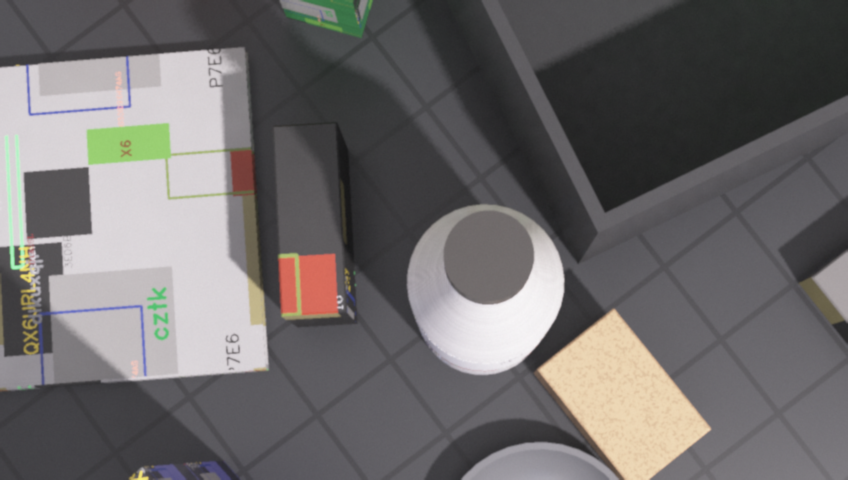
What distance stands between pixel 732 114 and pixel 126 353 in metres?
0.301

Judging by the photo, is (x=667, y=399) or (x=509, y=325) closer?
(x=509, y=325)

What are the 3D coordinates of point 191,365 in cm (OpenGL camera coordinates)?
(-10.6, -5.7, -77.5)

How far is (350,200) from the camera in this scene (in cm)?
78.9

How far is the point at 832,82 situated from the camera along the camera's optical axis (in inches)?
31.19

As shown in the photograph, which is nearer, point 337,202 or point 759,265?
point 337,202

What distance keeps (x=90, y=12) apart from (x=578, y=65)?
0.765 ft

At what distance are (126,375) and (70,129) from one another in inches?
4.63

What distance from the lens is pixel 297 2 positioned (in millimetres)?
766

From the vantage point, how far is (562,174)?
691 mm

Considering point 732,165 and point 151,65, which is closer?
point 732,165

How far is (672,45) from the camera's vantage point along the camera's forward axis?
796 mm

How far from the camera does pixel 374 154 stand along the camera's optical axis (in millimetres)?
796

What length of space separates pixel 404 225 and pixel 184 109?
4.55 inches

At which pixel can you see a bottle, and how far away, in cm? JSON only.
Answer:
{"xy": [484, 287], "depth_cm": 55.6}

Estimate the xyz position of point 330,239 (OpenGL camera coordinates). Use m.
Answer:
(-0.040, 0.000, -0.720)

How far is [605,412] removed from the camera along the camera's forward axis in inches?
29.01

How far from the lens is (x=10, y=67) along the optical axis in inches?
31.23
